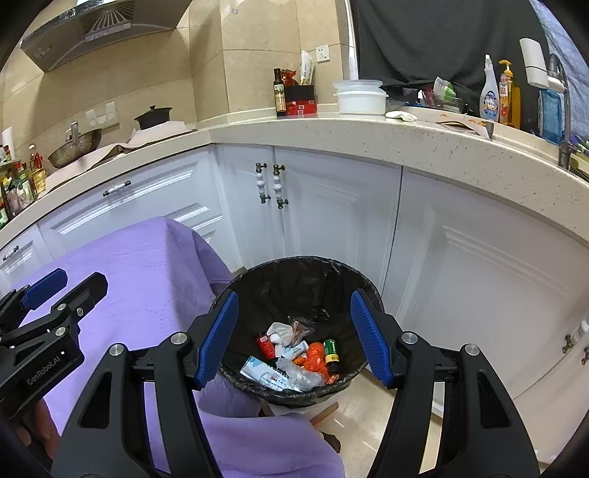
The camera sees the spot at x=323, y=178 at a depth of 45.4 cm.
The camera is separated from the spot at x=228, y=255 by 104.6 cm.
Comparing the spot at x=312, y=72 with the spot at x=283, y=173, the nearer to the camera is the spot at x=283, y=173.
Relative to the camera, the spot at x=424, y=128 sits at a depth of 22.6 cm.
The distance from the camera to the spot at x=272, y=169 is 56.3 cm.
